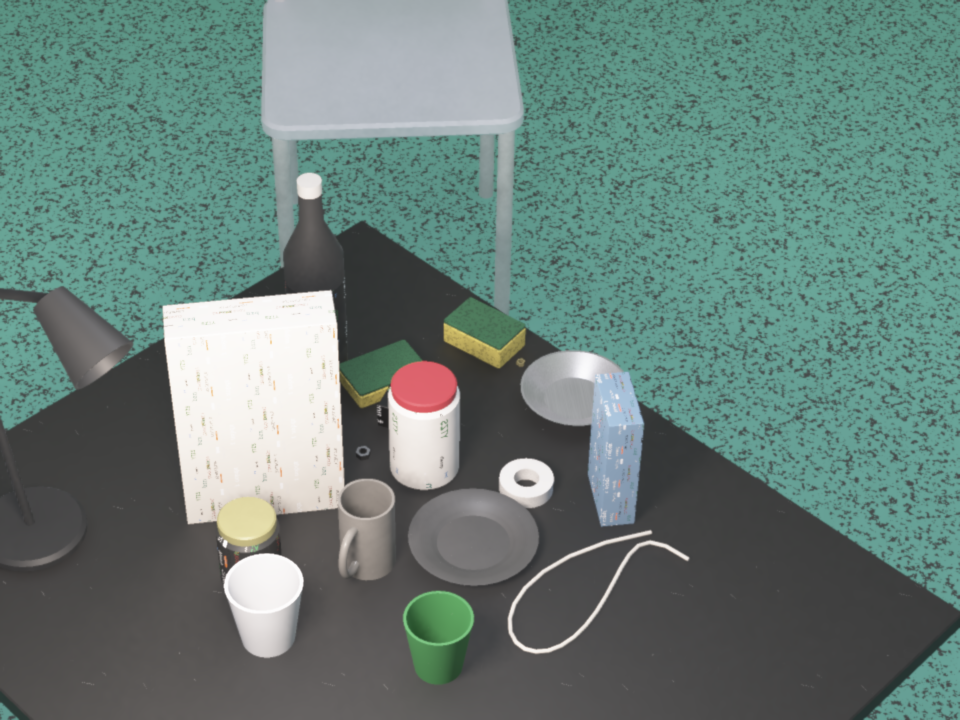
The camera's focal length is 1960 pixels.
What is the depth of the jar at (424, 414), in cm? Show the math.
Physical size ≈ 15.8 cm
Opposite edges: (424, 362), (424, 488)
Size in the image = 488 - 362 = 126 px
Distance from the camera = focal length · physical size / size in the image = 1960 · 15.8 / 126 = 245.8 cm
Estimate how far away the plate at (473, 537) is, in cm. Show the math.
Physical size ≈ 15.5 cm
Opposite edges: (408, 537), (538, 537)
Size in the image = 538 - 408 = 130 px
Distance from the camera = focal length · physical size / size in the image = 1960 · 15.5 / 130 = 233.7 cm
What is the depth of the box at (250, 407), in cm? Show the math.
Physical size ≈ 19.0 cm
Opposite edges: (174, 415), (339, 399)
Size in the image = √((339 - 174)² + (415 - 399)²) = 166 px
Distance from the camera = focal length · physical size / size in the image = 1960 · 19.0 / 166 = 224.3 cm
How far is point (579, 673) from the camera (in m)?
2.215
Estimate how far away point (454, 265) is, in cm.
371.2
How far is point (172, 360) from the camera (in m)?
2.195
